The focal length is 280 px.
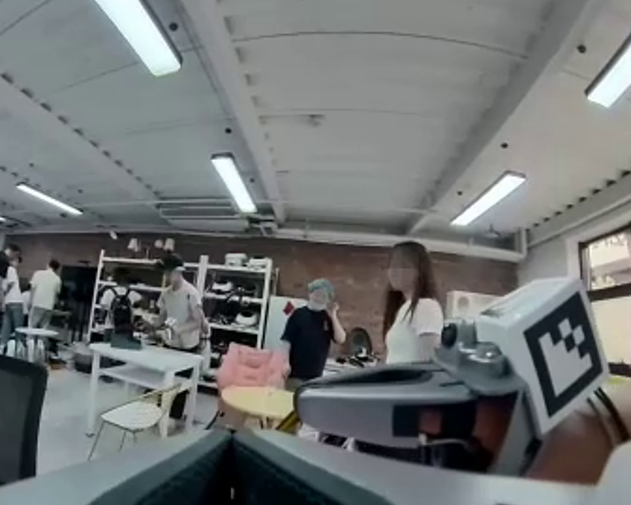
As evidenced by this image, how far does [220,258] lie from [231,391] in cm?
301.1

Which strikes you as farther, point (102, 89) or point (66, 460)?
point (102, 89)

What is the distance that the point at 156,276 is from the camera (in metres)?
3.904

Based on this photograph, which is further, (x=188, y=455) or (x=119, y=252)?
(x=119, y=252)

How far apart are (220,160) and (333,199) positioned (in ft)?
6.298

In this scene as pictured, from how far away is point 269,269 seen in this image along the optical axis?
3879 mm

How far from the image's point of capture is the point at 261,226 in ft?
14.061

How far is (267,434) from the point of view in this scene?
93 mm

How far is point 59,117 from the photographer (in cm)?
197.9

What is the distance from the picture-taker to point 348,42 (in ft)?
5.573

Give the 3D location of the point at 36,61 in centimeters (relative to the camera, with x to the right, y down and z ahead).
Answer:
(-193.9, -162.8, 131.1)

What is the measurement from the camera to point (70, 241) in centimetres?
389.4

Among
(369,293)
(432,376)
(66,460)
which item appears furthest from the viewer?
(369,293)

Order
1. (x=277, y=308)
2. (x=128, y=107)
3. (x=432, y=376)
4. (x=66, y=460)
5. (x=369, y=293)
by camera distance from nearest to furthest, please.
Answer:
1. (x=432, y=376)
2. (x=66, y=460)
3. (x=128, y=107)
4. (x=277, y=308)
5. (x=369, y=293)

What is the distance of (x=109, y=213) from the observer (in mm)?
3943

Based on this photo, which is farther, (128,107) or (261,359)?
(261,359)

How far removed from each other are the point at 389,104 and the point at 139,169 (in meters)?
2.966

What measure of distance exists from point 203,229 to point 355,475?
4.748 metres

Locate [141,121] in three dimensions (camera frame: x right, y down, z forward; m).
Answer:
(-1.568, -1.346, 2.306)

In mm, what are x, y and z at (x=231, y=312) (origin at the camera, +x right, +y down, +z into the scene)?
(-1163, 855, 3858)

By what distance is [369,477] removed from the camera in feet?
0.216

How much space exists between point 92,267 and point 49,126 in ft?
8.931

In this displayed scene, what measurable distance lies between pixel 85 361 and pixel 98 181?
2734 mm
